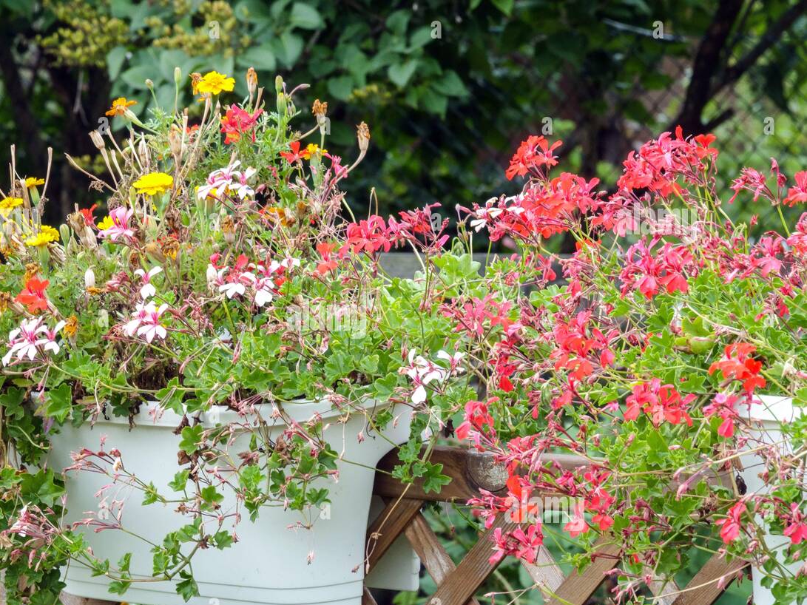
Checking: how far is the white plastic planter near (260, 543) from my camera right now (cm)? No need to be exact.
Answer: 152 cm
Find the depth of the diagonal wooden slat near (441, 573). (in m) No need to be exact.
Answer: 1.58 m
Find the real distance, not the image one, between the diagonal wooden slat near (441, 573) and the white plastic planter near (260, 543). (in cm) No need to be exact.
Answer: 20 cm
